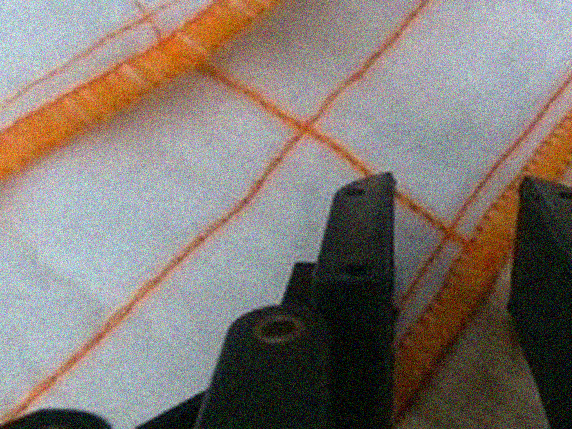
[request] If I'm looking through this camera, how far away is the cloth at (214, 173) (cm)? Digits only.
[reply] 12.4
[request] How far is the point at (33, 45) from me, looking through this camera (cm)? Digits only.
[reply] 13.9
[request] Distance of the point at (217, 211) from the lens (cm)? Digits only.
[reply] 12.1
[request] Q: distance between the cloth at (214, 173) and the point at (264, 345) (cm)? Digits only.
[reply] 6.1
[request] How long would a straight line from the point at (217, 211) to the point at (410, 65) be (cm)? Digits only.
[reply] 4.9
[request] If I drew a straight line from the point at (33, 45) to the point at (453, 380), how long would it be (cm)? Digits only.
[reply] 10.7
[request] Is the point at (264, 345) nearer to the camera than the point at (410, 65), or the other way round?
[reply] point at (264, 345)
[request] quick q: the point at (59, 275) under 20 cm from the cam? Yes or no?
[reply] Yes.
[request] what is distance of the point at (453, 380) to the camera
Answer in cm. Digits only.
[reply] 10.4
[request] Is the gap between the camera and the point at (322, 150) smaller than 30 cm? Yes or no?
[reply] Yes.
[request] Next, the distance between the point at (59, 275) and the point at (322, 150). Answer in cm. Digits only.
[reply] 5.2
